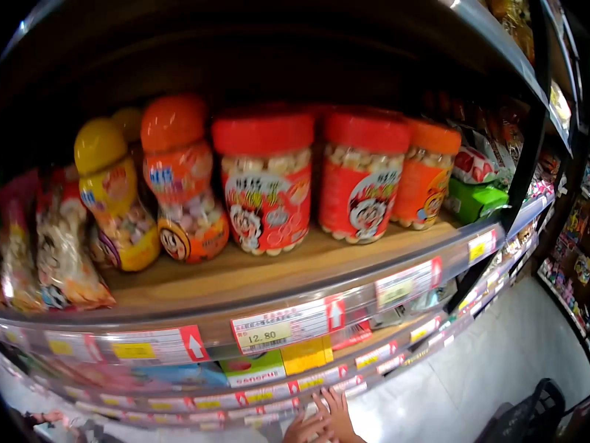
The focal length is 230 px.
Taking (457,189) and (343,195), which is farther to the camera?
(457,189)

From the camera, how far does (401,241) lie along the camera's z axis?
231mm

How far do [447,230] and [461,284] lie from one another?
25.6 cm

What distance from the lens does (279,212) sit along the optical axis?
0.593 feet

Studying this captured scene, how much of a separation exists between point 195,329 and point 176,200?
0.337 feet

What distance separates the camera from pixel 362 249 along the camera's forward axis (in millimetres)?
220

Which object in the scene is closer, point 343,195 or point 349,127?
point 349,127

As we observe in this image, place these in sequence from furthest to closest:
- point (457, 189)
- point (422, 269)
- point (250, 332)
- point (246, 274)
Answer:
point (457, 189) > point (422, 269) > point (246, 274) > point (250, 332)

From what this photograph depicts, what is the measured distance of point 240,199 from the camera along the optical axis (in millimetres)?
174

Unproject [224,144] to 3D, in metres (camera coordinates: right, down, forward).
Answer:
(-0.052, -0.056, 0.154)

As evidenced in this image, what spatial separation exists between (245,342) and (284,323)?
3.6 centimetres

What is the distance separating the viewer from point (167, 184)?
146 mm

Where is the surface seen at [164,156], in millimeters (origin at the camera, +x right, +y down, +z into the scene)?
(-99, -49, 147)

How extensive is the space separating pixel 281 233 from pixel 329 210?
0.057 meters

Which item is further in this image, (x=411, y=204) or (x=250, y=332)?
(x=411, y=204)

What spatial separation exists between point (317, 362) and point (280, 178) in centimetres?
30.7

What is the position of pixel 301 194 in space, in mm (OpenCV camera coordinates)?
(5, -22, 186)

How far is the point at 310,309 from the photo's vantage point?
0.577ft

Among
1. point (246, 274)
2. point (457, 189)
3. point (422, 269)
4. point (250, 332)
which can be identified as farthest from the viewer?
point (457, 189)

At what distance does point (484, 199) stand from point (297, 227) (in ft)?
0.820

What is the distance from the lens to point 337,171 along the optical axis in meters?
0.194

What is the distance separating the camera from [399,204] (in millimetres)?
238

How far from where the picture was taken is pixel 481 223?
0.799ft
